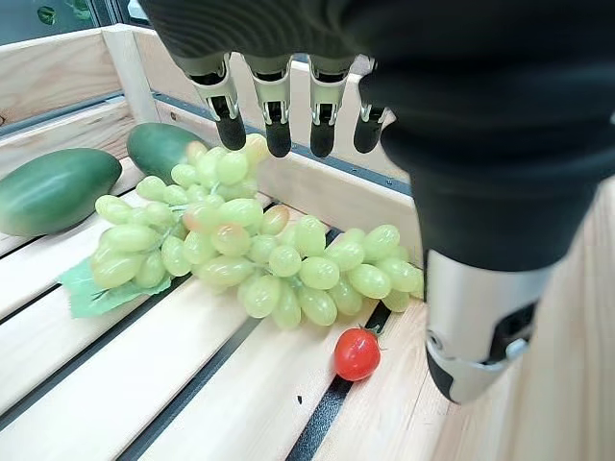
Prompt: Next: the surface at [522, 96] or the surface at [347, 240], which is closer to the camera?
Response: the surface at [522, 96]

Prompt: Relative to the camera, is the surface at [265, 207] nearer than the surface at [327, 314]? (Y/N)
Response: N

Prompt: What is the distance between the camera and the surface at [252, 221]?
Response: about 21.7 centimeters

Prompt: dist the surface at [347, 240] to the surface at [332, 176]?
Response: about 5.5 centimeters

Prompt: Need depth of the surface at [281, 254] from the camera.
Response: about 19.7 centimeters

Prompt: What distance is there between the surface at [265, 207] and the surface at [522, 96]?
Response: about 27.7 centimeters

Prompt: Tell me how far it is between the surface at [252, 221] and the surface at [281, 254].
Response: about 3.9 centimeters

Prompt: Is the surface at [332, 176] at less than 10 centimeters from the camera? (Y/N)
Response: N

